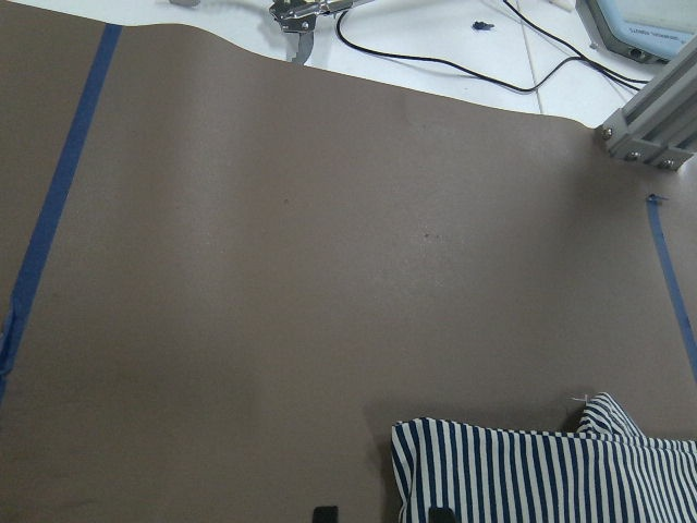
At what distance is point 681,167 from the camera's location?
16.49 inches

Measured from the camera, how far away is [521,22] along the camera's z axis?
0.645 metres

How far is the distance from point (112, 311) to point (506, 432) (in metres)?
0.210

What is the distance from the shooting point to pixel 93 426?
225mm

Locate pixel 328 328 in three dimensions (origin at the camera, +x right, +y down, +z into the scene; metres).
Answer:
(-0.011, 0.035, 0.276)

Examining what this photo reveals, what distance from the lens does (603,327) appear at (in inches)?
12.82

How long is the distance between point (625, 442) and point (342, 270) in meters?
0.182

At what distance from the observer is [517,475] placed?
258 millimetres

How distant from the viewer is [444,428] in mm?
258

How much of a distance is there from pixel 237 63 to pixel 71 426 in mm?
243

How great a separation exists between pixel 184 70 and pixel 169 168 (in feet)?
0.256

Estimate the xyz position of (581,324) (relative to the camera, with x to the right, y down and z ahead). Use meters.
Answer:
(0.147, 0.038, 0.322)

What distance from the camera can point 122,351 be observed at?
0.242 m

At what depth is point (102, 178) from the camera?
28.0 cm

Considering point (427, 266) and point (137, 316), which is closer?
point (137, 316)

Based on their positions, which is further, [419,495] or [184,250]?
[184,250]

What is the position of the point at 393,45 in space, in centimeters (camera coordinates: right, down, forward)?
(4.9, -24.2, 56.0)

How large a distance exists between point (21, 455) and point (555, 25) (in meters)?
0.725

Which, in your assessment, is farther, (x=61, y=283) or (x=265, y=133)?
(x=265, y=133)

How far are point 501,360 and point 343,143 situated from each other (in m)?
0.170

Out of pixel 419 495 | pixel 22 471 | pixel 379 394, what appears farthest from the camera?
pixel 379 394

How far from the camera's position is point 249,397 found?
249 millimetres

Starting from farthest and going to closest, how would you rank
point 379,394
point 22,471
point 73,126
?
point 73,126 > point 379,394 > point 22,471
